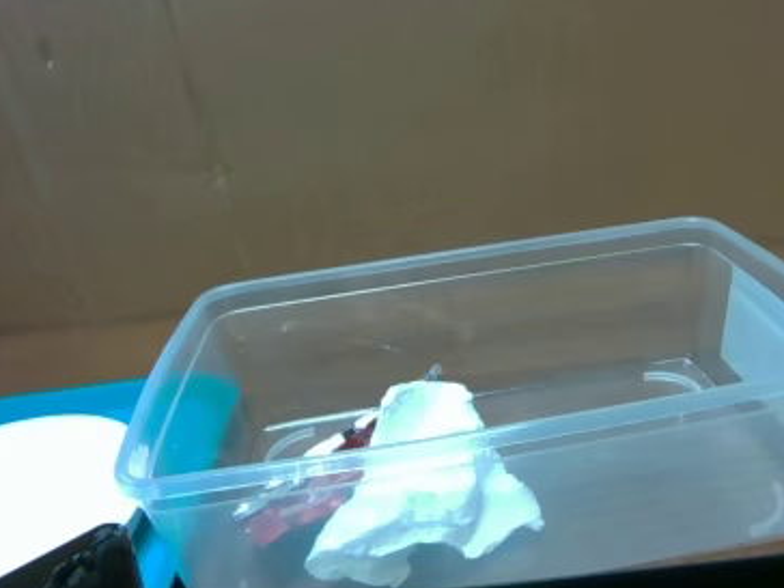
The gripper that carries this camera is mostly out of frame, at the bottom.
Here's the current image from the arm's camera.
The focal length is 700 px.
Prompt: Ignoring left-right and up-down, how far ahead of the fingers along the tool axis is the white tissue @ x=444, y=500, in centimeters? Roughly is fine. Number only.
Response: 16

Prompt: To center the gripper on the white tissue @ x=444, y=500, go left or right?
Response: left

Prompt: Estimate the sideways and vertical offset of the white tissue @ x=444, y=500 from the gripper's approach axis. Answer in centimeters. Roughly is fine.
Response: left by 1; down by 12

